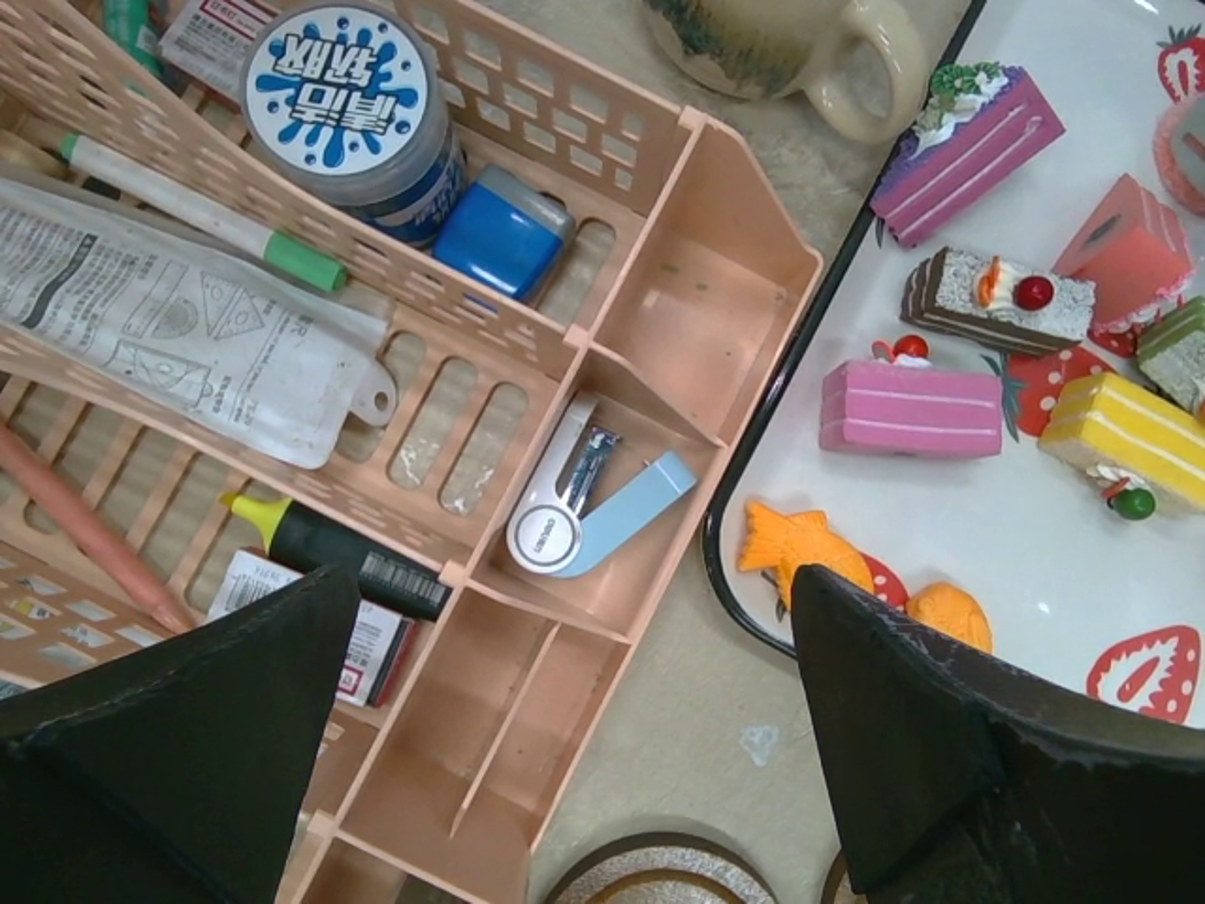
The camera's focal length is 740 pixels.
Poking the stapler so it drifts away from the pink cake: left or right side, as the camera sees it?
Answer:
right
If the camera were pointing due north, would the stapler be west or east of the pink cake?
Answer:
west
Would the round tin seen at [343, 91] sit on the left once the photo is rotated through 180 degrees?
Answer:
no
